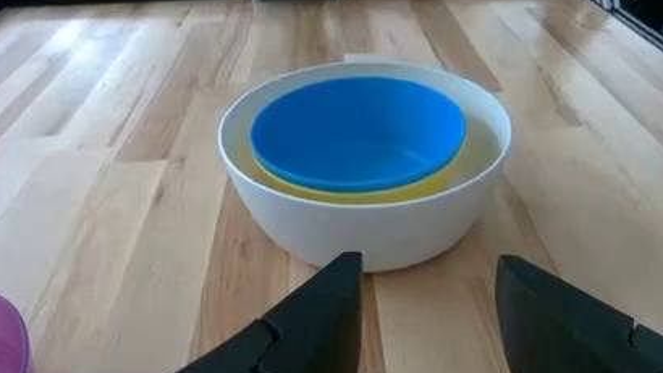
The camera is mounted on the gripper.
<question>Can you tell if the blue bowl at pixel (356, 131) is closer to the camera than the yellow bowl at pixel (408, 192)? (Y/N)</question>
<answer>N.</answer>
<question>Compute the depth of the spot at pixel (306, 136) in camera coordinates. Report lengths in inches.</question>
<answer>13.7</answer>
<question>Is the spot at pixel (587, 343) or the spot at pixel (568, 7) the nearer one?</question>
<answer>spot at pixel (587, 343)</answer>
